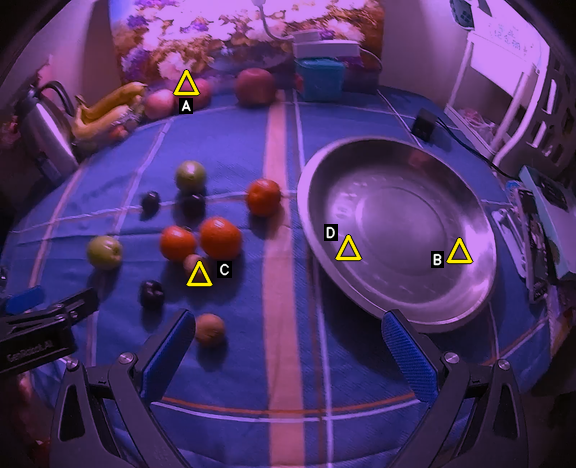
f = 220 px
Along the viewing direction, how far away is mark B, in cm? 19.6 cm.
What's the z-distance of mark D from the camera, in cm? 20.2 cm.
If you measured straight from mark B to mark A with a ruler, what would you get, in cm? 52.1 cm.
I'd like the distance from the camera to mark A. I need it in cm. 30.7 cm.
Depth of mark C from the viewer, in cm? 17.3 cm.
